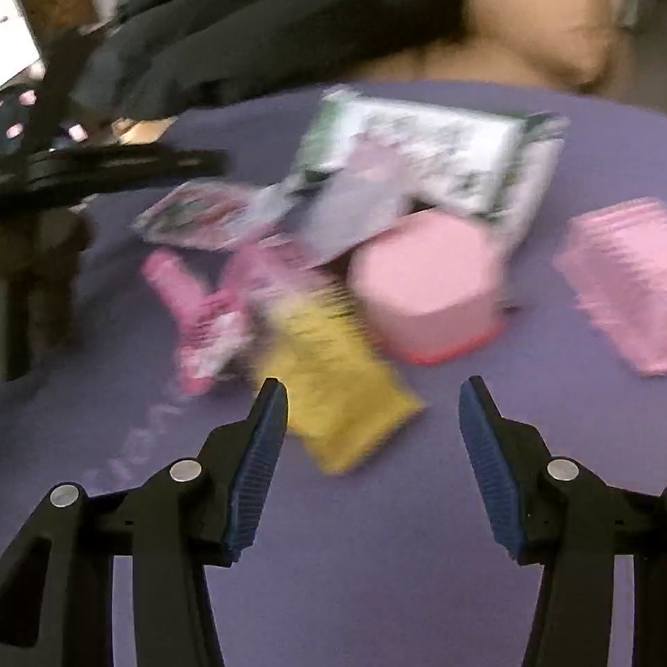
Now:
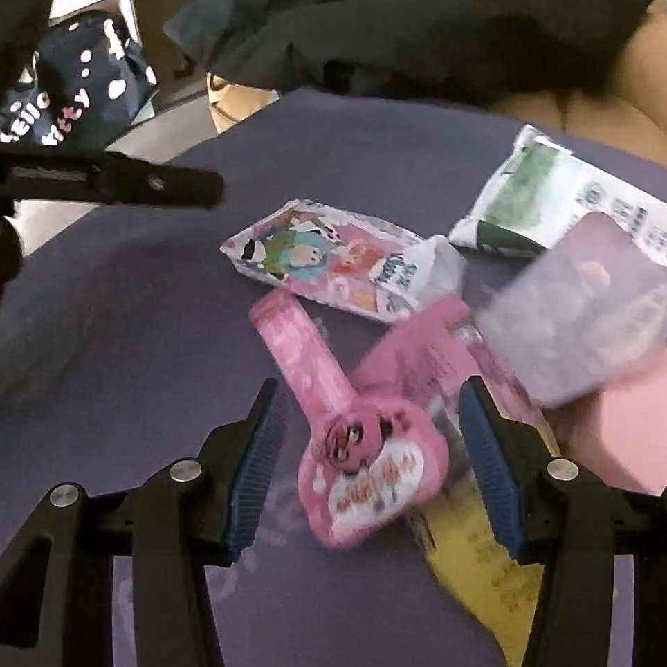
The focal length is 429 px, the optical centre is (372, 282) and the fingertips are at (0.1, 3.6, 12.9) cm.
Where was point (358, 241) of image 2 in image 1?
[221, 202]
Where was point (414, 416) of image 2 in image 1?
[235, 300]
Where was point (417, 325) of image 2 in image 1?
[242, 244]
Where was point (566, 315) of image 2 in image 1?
[355, 211]
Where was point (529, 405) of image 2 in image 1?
[324, 274]
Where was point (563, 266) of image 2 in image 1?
[349, 179]
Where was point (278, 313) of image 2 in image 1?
[160, 262]
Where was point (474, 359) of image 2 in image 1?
[278, 254]
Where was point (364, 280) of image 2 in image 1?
[218, 225]
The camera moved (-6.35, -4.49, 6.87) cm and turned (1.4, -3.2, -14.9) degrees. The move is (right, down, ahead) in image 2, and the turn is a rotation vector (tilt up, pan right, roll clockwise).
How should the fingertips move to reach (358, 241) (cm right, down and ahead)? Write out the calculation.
Same point in image 1: (221, 202)
Lens distortion: too large to triangulate
Depth: about 21.5 cm
Right of the camera = (x - centre x) * depth / focal length = (358 - 372) * 21.5 / 429 = -0.7 cm
Down from the camera = (y - centre y) * depth / focal length = (241 - 282) * 21.5 / 429 = -2.1 cm
Offset = (right, down, depth) - fingertips = (-0.7, -2.1, 21.5) - (0.1, 3.6, 12.9) = (-0.8, -5.7, 8.6) cm
Would the fingertips close on that exact spot? no
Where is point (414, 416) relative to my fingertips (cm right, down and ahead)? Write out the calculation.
Same point in image 1: (235, 300)
Lens distortion: small
Corrected for the turn = (235, 300) rotated by (-1.4, 3.2, 14.9) degrees = (259, 278)
Parallax in x = 259 - 414 = -155 px
Pixels from centre = 259 - 372 = -113 px
Depth = (focal length * move right - pixels from centre * move ahead) / parallax = (429 * (-6.35) - (-113) * 6.87) / (-155) = (-2724.15 - (-776.31)) / (-155) = -1947.84 / (-155) = 12.6 cm
Right of the camera: about 1.3 cm
Down from the camera: about 4.1 cm
Offset = (right, down, depth) - fingertips = (1.3, 4.1, 12.6) - (0.1, 3.6, 12.9) = (1.2, 0.5, -0.3) cm
Would the fingertips close on that exact spot? yes
